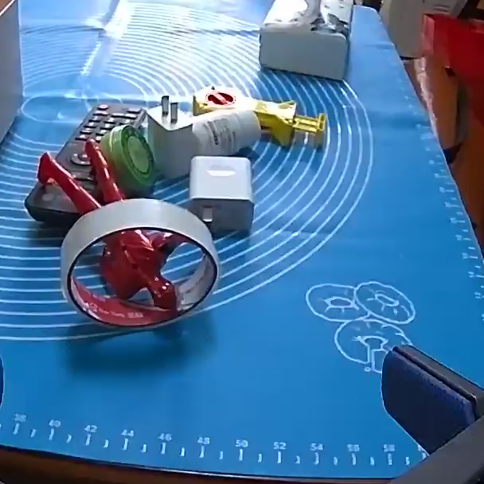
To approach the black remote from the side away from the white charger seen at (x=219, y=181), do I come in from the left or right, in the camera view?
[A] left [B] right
[A] left
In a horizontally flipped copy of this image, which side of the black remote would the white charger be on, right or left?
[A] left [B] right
[A] left
